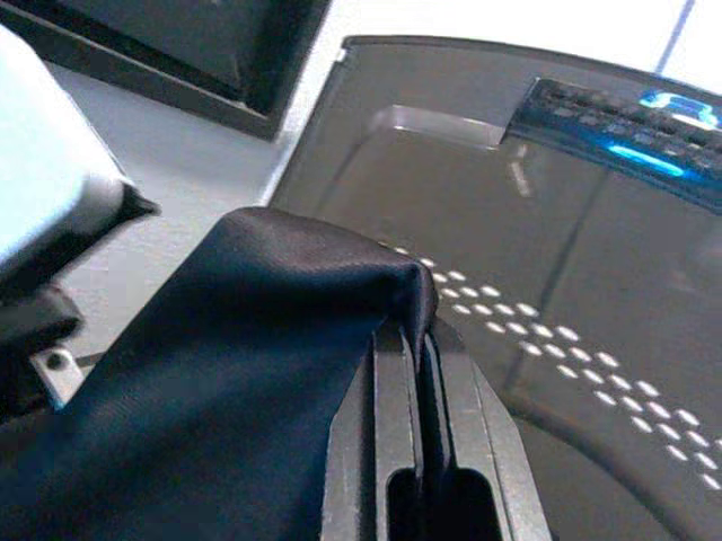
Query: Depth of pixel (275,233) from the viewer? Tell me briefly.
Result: Along the camera's viewing axis, pixel (275,233) is 12.5 cm out.
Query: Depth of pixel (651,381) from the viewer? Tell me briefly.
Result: Pixel (651,381) lies at roughly 23.5 cm from the camera.
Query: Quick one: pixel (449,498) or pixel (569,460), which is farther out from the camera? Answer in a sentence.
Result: Of the two, pixel (569,460) and pixel (449,498), the farther is pixel (569,460).
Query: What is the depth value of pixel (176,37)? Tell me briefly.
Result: The image puts pixel (176,37) at a depth of 40.2 cm.
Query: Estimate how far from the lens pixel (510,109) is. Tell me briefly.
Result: The depth at pixel (510,109) is 26.5 cm.
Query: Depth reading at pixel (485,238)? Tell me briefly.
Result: The image puts pixel (485,238) at a depth of 27.2 cm.
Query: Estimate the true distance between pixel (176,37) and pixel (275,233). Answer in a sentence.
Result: The actual distance between pixel (176,37) and pixel (275,233) is close to 36.7 cm.
